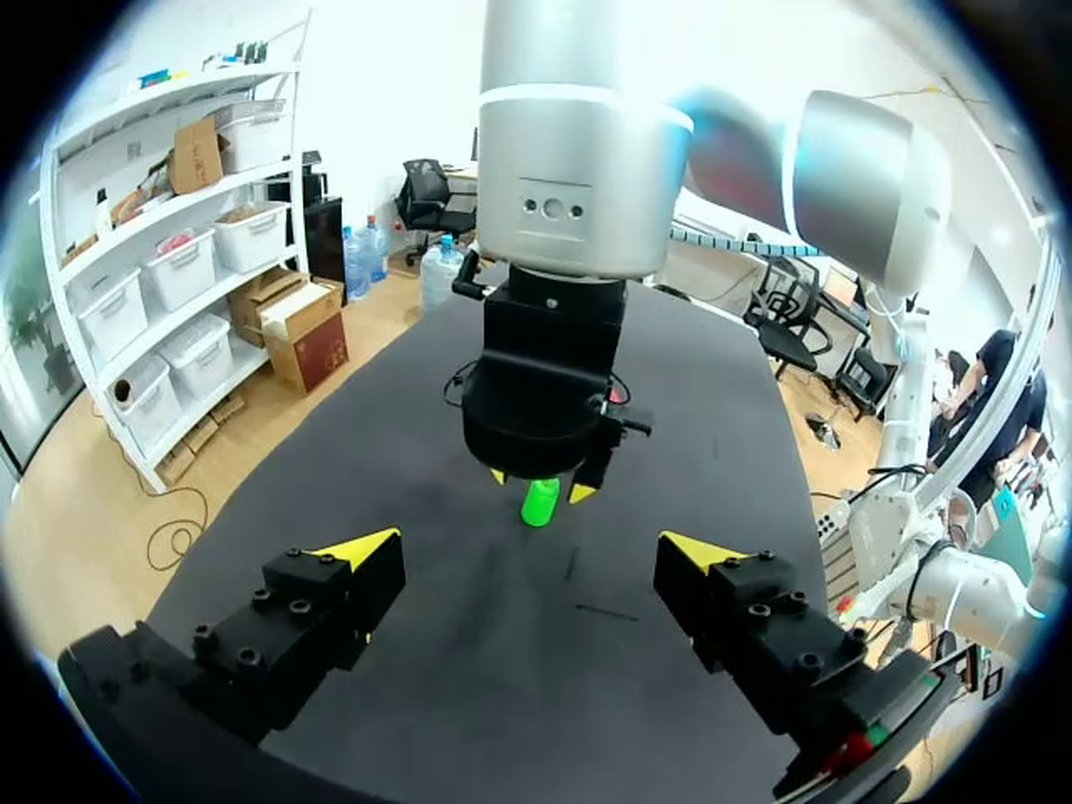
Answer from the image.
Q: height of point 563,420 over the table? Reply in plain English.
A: It's 19.0 centimeters up.
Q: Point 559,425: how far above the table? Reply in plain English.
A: Its height is 18.9 centimeters.
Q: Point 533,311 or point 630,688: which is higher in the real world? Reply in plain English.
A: Point 533,311 is higher.
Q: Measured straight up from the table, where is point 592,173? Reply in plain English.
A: Its height is 29.2 centimeters.
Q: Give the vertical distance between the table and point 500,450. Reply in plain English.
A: Its height is 17.7 centimeters.
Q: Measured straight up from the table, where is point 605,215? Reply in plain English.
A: Its height is 27.8 centimeters.
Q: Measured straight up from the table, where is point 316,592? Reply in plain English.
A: It's 21.6 centimeters up.
